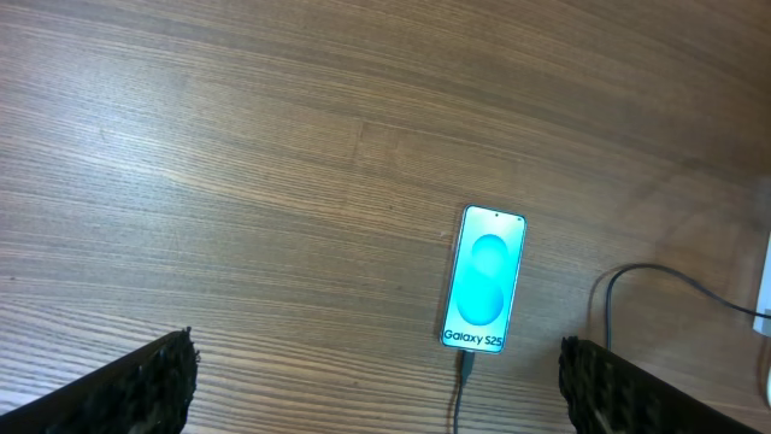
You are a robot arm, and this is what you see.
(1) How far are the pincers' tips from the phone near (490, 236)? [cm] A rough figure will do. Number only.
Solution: 33
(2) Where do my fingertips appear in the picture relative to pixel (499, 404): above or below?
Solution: above
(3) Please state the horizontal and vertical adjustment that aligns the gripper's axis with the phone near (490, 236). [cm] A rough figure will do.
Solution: right 11; down 12
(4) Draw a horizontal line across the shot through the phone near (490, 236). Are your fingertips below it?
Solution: yes
